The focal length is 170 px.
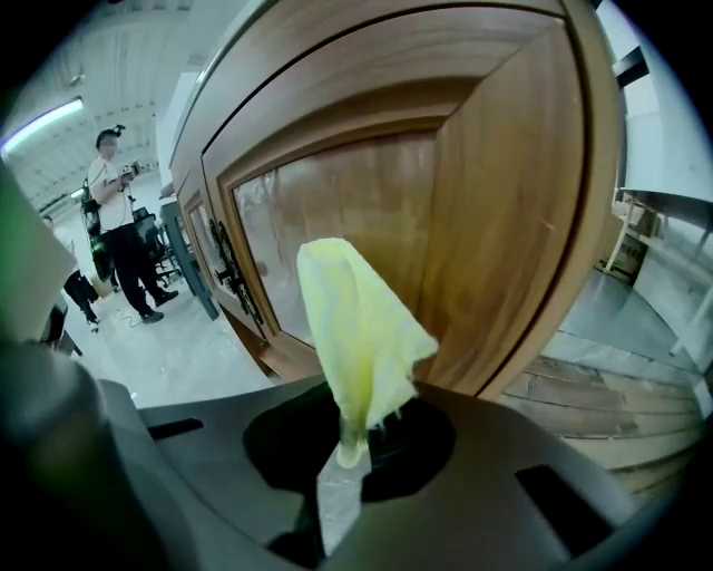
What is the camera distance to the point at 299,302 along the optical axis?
5.90 inches

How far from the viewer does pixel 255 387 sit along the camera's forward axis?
558 mm

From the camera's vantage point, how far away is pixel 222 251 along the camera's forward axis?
0.176m

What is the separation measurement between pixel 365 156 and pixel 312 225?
5.0 centimetres

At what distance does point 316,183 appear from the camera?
0.079m

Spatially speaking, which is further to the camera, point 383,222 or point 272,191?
point 272,191

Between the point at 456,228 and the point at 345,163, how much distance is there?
0.055 metres

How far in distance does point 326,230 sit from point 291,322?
128mm

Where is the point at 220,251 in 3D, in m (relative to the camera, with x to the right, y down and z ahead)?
(-0.171, -0.046, 0.176)

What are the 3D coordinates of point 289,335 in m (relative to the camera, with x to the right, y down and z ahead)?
(-0.086, 0.060, 0.204)

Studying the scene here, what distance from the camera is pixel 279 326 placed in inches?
8.19

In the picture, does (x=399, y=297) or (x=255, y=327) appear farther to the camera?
(x=255, y=327)

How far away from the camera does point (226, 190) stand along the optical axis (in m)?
0.121

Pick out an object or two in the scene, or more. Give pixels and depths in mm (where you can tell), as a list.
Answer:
- cloth (360,334)
- person (119,222)
- door panel (379,212): 71 mm

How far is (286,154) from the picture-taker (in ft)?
0.249

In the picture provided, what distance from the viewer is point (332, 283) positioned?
90mm

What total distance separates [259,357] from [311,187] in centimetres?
64.3
